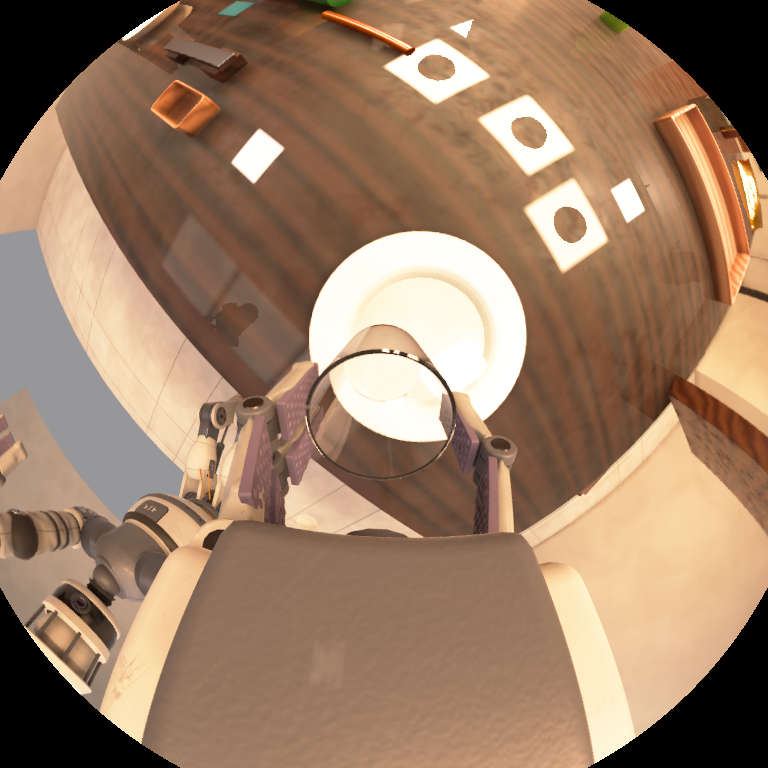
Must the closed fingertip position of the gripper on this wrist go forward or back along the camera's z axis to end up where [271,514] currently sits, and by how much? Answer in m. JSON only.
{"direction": "back", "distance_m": 0.057}

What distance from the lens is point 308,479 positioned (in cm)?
141.6

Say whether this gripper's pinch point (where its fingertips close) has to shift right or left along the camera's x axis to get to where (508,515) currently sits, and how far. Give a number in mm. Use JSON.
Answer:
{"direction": "right", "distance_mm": 39}

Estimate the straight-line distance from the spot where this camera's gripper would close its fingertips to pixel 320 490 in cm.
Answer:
150.7

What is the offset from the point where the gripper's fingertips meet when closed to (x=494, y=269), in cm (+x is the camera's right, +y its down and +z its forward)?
(12.4, -14.3, 12.2)

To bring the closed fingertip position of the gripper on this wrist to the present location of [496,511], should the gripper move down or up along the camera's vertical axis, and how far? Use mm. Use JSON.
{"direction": "down", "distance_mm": 21}

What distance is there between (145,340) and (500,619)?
1.790 meters

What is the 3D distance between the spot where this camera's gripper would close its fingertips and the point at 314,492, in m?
1.534

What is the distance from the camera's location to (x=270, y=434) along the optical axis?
9.1cm

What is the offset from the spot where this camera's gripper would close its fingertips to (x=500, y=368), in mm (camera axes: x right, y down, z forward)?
(146, -36, 170)

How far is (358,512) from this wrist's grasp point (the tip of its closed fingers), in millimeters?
1616

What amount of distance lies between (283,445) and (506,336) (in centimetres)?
27.3

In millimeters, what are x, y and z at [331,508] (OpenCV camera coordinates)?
(-334, 793, 1516)

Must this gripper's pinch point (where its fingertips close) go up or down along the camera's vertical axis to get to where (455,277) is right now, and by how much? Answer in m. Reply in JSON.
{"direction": "up", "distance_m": 0.134}

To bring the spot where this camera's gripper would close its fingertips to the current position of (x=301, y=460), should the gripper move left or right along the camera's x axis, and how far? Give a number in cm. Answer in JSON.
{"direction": "left", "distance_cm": 3.7}

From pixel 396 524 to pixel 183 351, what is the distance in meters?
1.670

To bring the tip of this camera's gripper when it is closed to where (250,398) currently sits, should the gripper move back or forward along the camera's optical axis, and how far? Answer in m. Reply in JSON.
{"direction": "back", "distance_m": 0.040}

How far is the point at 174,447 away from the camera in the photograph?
4.510ft

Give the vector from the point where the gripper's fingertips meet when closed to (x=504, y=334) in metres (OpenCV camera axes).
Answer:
(0.145, -0.075, 0.153)

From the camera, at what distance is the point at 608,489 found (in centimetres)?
155.1
